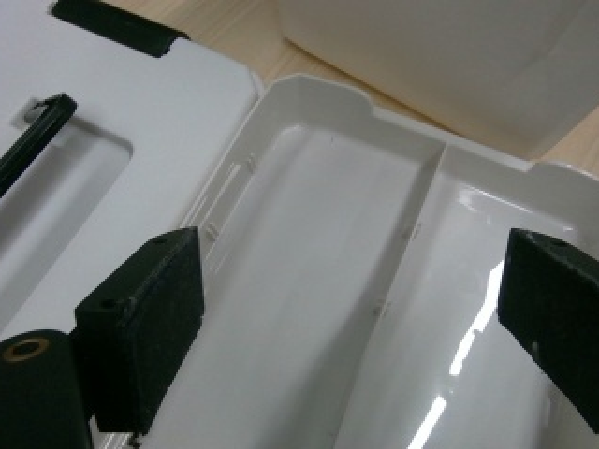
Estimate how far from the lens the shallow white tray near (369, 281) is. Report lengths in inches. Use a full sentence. In camera coordinates, the shallow white tray near (369, 281) has a depth of 7 inches.
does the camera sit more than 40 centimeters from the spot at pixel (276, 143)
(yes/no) no
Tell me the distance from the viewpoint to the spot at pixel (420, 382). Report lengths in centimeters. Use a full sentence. The spot at pixel (420, 382) is at a depth of 16 centimeters.
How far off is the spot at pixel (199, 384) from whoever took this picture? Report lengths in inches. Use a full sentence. The spot at pixel (199, 384) appears at a camera distance of 7 inches.
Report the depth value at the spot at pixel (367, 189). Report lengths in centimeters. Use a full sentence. The spot at pixel (367, 189) has a depth from the camera of 20 centimeters.
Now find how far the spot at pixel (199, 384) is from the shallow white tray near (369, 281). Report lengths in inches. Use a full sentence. The straight-line distance between the shallow white tray near (369, 281) and the spot at pixel (199, 384) is 3 inches.
